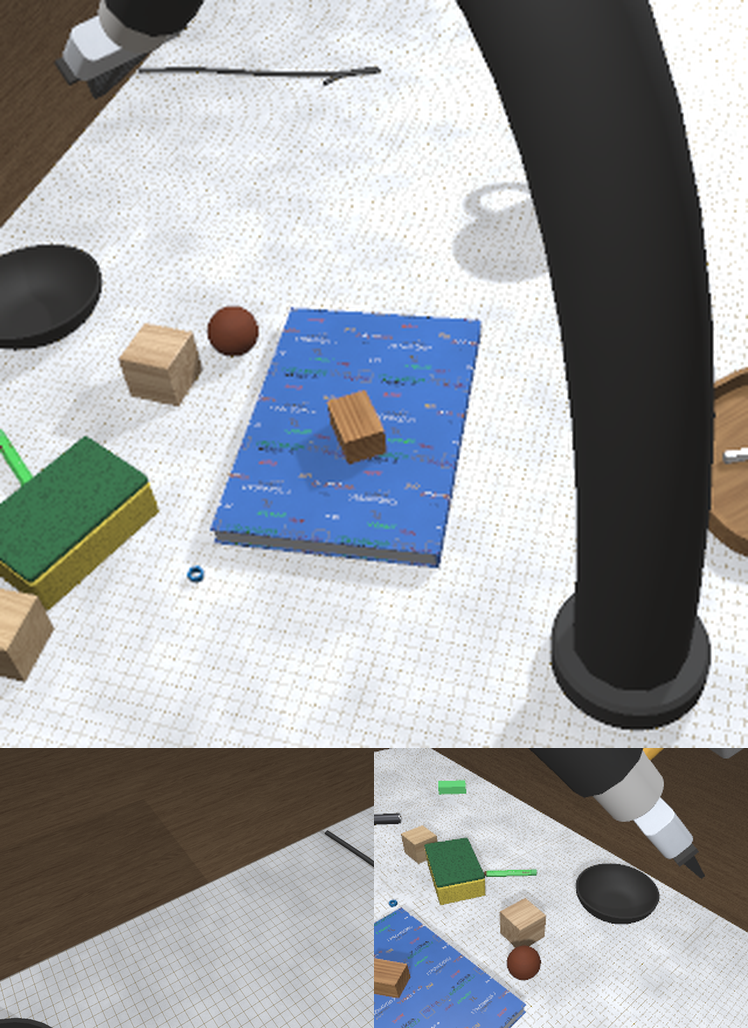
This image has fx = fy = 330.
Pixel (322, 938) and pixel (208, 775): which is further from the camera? pixel (208, 775)
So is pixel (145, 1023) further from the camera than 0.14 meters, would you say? yep
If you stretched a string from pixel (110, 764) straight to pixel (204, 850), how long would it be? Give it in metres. 0.80
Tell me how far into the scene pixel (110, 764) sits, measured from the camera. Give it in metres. 1.83
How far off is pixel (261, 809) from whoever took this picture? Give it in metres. 1.64
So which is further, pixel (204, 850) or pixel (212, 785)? pixel (212, 785)
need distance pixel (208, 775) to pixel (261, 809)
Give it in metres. 0.37
